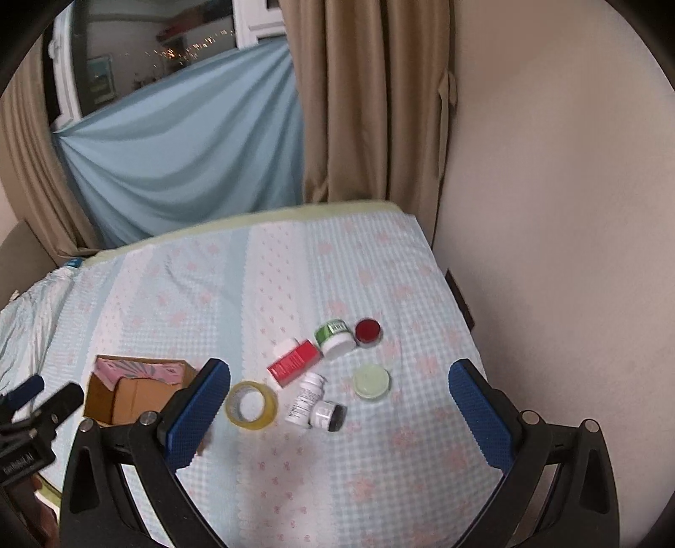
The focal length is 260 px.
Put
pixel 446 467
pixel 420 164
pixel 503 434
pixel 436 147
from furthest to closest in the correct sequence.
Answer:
1. pixel 420 164
2. pixel 436 147
3. pixel 446 467
4. pixel 503 434

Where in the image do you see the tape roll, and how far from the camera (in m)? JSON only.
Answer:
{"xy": [251, 405], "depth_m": 0.455}

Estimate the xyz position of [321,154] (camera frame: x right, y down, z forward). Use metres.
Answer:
(-0.052, -0.433, 0.767)

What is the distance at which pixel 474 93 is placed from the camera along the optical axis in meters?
0.500

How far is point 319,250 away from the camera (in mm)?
716

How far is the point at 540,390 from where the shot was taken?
0.420 meters

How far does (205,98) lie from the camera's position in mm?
687

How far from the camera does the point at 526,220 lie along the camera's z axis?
457 millimetres

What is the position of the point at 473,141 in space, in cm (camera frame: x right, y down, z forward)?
(39.3, -41.8, 58.3)

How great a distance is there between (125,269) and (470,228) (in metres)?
1.218

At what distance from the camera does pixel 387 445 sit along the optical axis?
1.270 ft

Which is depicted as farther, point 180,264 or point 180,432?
point 180,264

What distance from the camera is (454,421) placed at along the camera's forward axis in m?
0.399

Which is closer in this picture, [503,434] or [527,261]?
[503,434]

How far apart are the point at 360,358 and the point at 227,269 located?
17.76 inches

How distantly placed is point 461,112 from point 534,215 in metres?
0.416

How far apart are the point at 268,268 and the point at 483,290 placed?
0.618 m

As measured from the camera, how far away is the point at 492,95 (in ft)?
1.420
